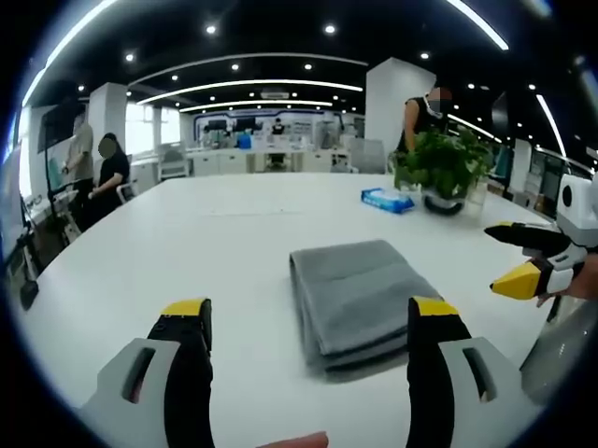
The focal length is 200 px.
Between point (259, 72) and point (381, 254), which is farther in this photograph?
point (259, 72)

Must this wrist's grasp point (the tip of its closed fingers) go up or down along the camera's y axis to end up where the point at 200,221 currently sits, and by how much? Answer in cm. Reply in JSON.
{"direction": "up", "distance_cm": 3.6}

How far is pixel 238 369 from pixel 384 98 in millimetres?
4060

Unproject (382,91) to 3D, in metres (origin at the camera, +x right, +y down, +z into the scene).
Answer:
(1.457, -2.413, 3.058)

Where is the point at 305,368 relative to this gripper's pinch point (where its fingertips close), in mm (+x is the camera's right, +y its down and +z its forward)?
(1, 106, 35)

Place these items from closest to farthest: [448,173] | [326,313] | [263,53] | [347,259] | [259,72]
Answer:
[326,313] → [347,259] → [448,173] → [263,53] → [259,72]

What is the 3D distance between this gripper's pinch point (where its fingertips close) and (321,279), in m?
0.120

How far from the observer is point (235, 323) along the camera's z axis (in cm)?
20.9

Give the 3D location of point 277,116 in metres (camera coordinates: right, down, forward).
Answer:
(-0.899, -3.015, 5.389)

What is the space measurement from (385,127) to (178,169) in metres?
3.460

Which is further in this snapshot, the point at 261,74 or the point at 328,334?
the point at 261,74

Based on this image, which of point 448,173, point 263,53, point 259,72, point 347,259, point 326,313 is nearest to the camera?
point 326,313

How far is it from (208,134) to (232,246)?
5400 millimetres

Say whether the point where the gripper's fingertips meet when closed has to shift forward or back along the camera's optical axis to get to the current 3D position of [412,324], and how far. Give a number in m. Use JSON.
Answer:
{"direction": "back", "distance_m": 0.046}

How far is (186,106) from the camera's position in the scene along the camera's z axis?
15.562 ft

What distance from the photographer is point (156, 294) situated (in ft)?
0.734

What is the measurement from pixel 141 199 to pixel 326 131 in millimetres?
3169

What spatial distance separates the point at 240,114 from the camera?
525.9 cm

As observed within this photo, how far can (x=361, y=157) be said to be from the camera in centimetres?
244.1

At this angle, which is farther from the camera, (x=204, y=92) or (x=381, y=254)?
(x=204, y=92)

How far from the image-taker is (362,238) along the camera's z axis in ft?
1.395

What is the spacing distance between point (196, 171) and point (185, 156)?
26.7 cm

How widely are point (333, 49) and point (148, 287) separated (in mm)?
4071

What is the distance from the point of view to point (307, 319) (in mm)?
197

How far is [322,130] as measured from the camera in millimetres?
3277

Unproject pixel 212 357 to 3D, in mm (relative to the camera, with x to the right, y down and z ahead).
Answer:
(-102, 154, 156)

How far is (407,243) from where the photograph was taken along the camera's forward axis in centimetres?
40.7
